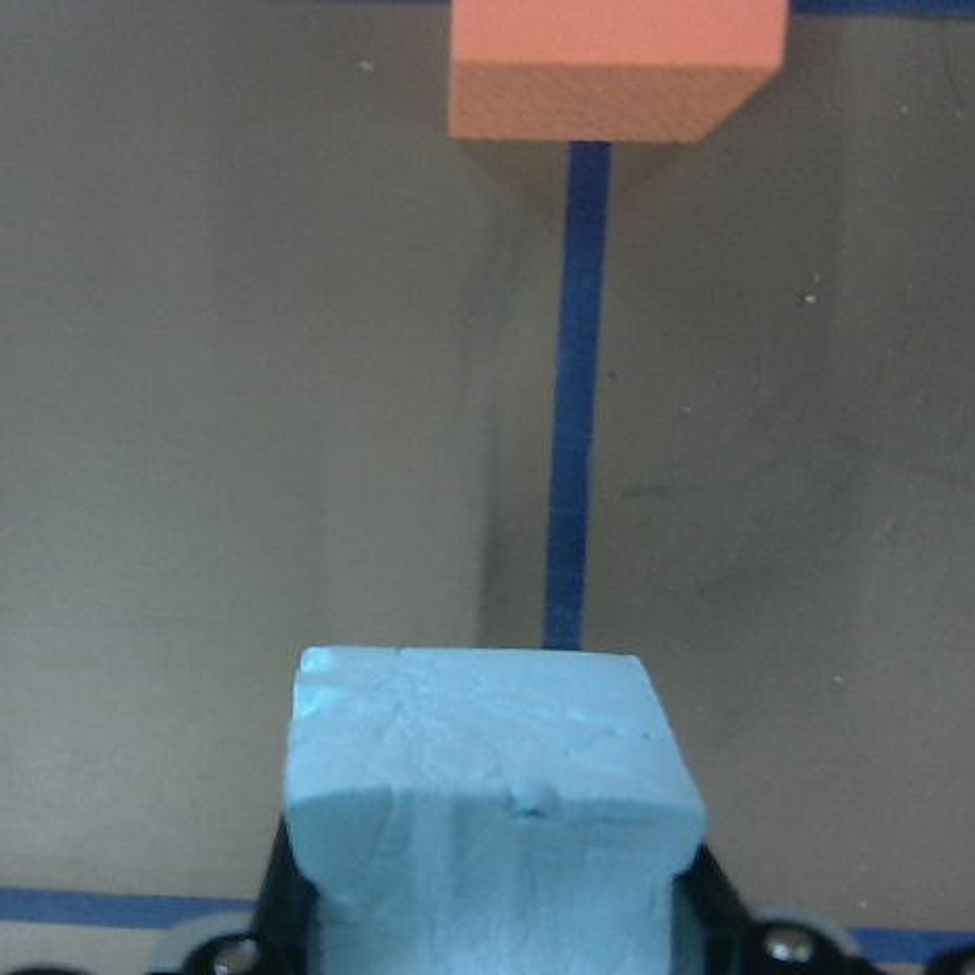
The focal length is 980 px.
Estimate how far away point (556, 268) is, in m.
0.239
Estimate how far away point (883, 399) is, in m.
0.241
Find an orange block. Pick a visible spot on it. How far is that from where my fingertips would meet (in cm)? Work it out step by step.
Where the fingertips would meet: at (480, 858), depth: about 16.0 cm
Orange block: at (542, 68), depth: about 18.8 cm
Ahead = object depth - fingertip depth = 18.8 - 16.0 = 2.8 cm
Right of the fingertips: about 1.4 cm
Down from the fingertips: about -14.2 cm
Straight-line distance = sqrt(ahead^2 + right^2 + down^2) = sqrt(2.8^2 + 1.4^2 + (-14.2)^2) = 14.5 cm
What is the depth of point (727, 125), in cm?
23.4
